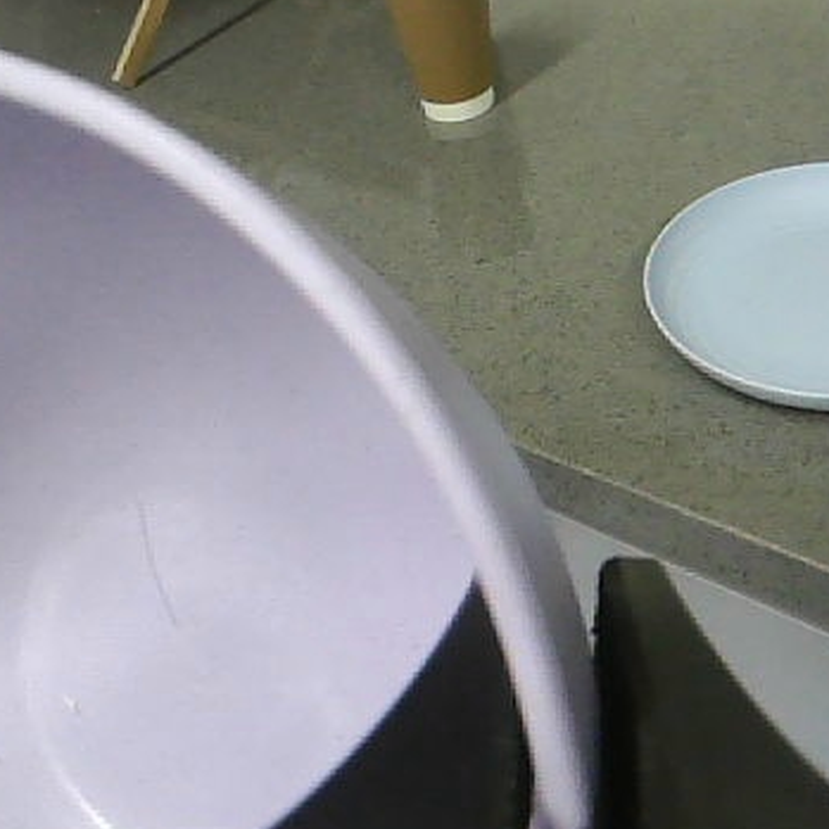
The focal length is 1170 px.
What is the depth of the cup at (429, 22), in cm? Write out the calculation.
True size ≈ 7.2 cm
Edge pixels: (394, 26), (489, 17)
Size in the image = sqrt((489 - 394)^2 + (26 - 17)^2) = 95 px
Distance = focal length * true size / size in the image = 1170 * 7.2 / 95 = 88.7 cm
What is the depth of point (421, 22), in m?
0.878
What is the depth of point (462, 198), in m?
0.851
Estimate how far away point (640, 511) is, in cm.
61.4
